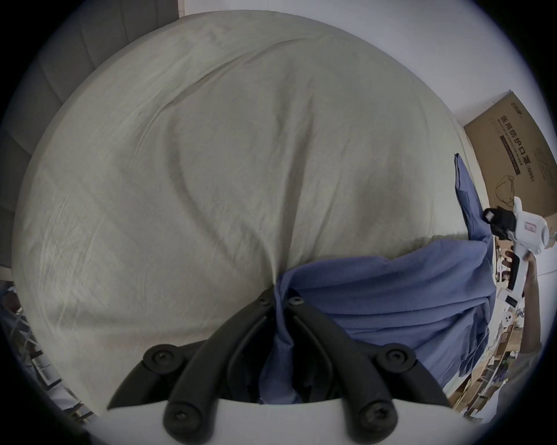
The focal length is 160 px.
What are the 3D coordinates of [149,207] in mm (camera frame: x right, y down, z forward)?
(-107, -13, 109)

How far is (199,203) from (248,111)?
0.083m

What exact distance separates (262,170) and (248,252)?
0.194 ft

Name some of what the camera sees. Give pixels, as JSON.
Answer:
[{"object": "wall", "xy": [429, 43]}, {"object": "shirt", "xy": [377, 297]}]

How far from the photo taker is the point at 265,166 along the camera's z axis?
112mm

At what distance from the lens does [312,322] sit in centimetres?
6.7

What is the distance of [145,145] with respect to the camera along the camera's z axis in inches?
4.18

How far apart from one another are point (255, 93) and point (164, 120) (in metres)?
0.085

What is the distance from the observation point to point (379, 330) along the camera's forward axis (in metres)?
0.101

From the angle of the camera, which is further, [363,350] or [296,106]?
[296,106]

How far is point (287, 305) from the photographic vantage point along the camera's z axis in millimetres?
81

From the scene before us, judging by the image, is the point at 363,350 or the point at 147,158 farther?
the point at 147,158

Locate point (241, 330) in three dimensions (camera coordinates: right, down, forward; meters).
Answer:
(-0.017, 0.048, 0.062)

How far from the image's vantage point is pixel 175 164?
11.0cm

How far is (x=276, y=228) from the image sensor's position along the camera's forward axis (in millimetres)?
111

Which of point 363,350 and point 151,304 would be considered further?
point 151,304

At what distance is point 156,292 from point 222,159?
122 millimetres

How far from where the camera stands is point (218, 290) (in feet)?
0.367
